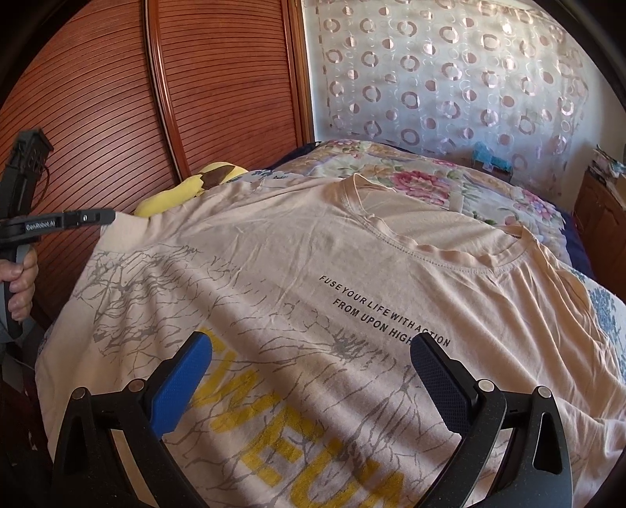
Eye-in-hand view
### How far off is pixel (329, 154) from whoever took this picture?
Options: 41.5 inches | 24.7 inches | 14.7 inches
41.5 inches

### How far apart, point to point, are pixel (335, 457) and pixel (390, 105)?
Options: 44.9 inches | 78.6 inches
78.6 inches

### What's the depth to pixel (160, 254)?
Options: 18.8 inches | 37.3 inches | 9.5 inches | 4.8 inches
9.5 inches

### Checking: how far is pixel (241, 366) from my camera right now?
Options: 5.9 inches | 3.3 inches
5.9 inches

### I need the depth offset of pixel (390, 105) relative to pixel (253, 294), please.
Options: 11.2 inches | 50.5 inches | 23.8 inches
50.5 inches

